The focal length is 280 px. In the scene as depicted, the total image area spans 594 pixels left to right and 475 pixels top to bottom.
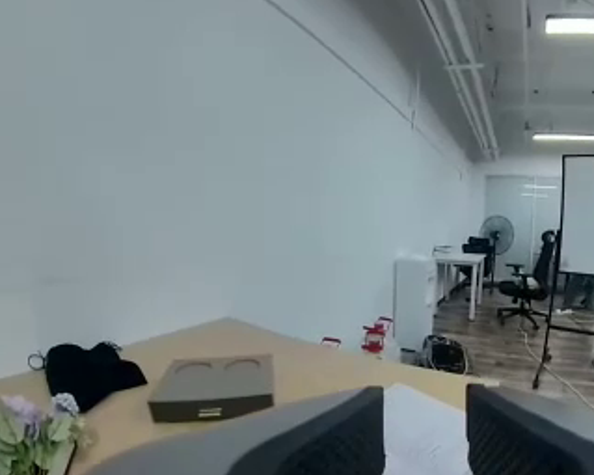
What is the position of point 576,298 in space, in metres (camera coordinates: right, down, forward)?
(3.652, 0.851, 2.442)

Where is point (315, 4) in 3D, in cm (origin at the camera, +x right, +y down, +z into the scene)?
(-1.0, -131.6, 141.3)

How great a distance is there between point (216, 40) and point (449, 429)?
142.5 cm

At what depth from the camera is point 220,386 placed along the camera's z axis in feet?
1.83

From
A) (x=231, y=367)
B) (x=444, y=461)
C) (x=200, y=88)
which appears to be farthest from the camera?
(x=200, y=88)

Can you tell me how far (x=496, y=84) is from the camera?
3.56m

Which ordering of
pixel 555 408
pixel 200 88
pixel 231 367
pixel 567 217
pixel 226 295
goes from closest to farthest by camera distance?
pixel 555 408 < pixel 231 367 < pixel 200 88 < pixel 226 295 < pixel 567 217

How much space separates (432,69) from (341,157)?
91.72 inches

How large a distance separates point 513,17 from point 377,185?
9.300 feet

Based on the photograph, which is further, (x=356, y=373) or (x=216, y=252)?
(x=216, y=252)

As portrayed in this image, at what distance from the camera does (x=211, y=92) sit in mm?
1083

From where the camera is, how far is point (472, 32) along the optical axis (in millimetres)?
1955

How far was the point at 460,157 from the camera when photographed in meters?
4.08

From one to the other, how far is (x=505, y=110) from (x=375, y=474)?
6124mm

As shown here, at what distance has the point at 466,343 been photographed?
2.21 meters

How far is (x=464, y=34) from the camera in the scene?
68.50 inches

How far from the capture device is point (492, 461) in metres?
0.06

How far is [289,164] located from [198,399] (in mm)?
1118

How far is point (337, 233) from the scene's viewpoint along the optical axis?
5.678 ft

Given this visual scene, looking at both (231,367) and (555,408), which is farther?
(231,367)

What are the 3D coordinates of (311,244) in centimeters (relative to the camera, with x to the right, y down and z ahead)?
(7.7, 4.0, 155.9)

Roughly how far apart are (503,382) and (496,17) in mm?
3953

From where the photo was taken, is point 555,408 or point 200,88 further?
point 200,88
